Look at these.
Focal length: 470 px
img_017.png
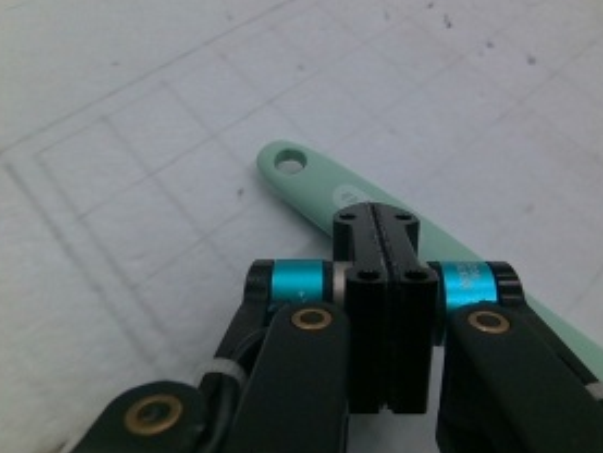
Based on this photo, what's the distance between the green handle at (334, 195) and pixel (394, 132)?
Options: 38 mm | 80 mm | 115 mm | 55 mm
38 mm
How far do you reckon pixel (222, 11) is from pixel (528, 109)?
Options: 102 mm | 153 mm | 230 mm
102 mm
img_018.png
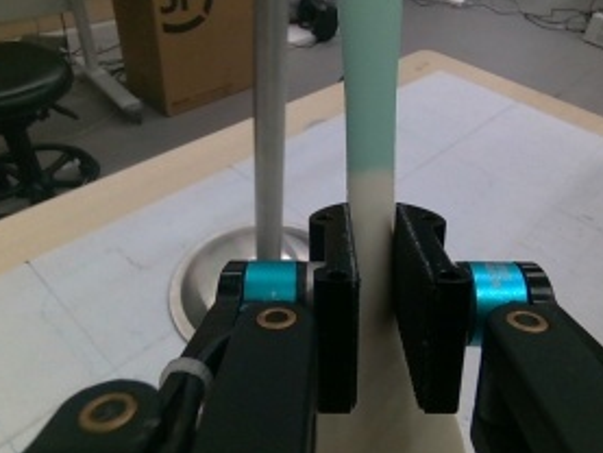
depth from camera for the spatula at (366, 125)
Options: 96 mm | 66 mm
96 mm
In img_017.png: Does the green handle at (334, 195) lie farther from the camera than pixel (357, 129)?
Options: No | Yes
No
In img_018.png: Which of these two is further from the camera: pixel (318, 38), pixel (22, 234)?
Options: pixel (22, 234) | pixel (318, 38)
pixel (318, 38)
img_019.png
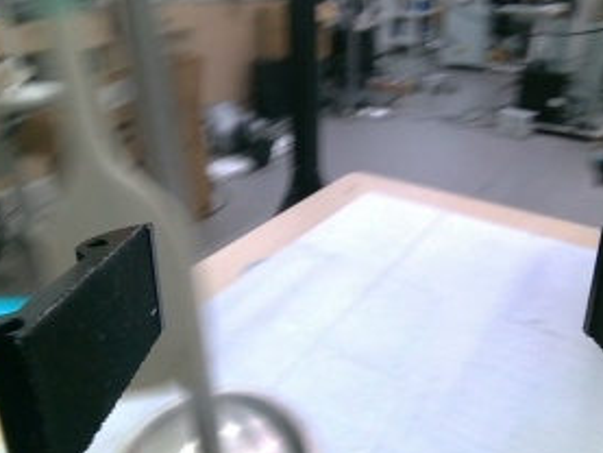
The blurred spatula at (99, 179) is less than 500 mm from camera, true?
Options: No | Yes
Yes
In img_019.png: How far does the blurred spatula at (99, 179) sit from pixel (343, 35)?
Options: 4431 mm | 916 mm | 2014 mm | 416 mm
4431 mm
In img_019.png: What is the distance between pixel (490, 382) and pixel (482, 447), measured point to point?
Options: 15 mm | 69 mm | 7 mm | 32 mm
69 mm
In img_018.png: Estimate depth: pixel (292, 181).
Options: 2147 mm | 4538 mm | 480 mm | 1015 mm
480 mm
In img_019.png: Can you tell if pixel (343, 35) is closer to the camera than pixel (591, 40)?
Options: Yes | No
No
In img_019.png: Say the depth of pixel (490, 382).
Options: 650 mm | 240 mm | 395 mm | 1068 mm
395 mm
